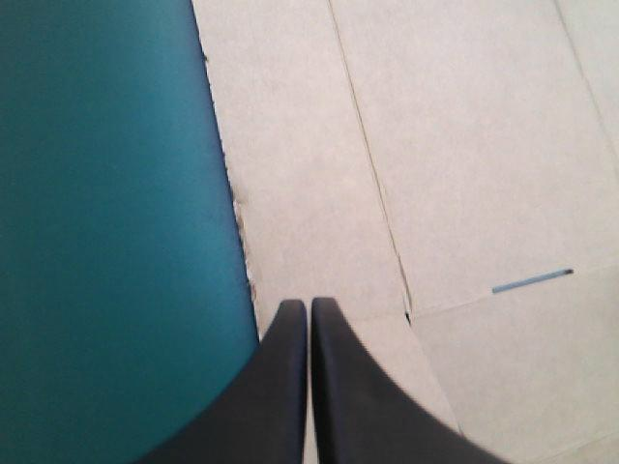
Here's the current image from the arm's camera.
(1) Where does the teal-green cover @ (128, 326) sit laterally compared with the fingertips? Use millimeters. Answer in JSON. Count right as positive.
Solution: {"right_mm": -110}
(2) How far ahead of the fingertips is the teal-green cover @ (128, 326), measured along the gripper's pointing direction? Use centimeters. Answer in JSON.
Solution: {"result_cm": 15.3}
